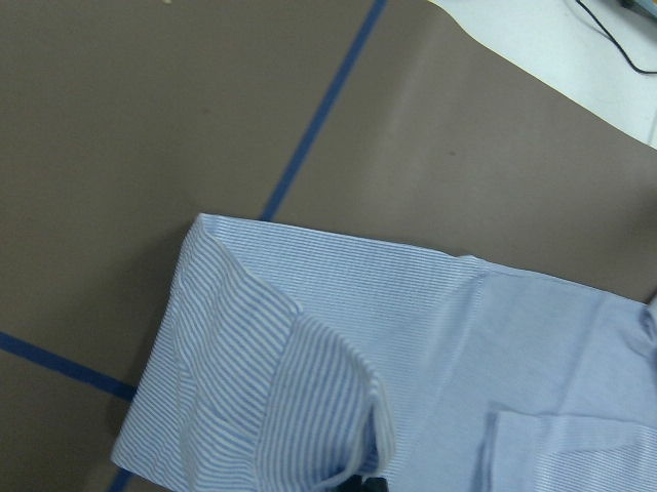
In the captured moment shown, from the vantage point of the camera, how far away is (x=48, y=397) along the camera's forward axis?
313mm

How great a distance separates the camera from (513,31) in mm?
594

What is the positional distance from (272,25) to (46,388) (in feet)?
1.055

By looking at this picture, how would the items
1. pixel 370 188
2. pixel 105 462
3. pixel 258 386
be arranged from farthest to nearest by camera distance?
1. pixel 370 188
2. pixel 105 462
3. pixel 258 386

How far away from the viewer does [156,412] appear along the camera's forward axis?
298 mm

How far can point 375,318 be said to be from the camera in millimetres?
380

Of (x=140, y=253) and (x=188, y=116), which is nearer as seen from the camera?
(x=140, y=253)

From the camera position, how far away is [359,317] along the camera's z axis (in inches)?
14.85

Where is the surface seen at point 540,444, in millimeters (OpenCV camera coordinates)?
(176, 163, 396)

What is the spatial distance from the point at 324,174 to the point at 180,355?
0.190 meters

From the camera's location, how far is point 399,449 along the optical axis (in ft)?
1.213

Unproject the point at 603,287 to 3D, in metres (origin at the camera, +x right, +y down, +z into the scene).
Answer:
(0.255, 0.036, 0.443)

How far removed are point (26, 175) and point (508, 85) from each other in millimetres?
410

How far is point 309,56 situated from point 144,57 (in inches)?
5.14

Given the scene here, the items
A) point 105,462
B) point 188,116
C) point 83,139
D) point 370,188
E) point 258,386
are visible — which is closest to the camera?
point 258,386

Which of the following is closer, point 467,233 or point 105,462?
point 105,462

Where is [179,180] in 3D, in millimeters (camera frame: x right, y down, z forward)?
(-112, -51, 356)

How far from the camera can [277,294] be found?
22.0cm

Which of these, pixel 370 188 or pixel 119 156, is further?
pixel 370 188

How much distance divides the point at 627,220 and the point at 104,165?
1.537ft

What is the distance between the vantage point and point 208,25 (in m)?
0.381

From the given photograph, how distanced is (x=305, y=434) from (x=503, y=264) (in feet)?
0.972

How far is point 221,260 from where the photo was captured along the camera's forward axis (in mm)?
271
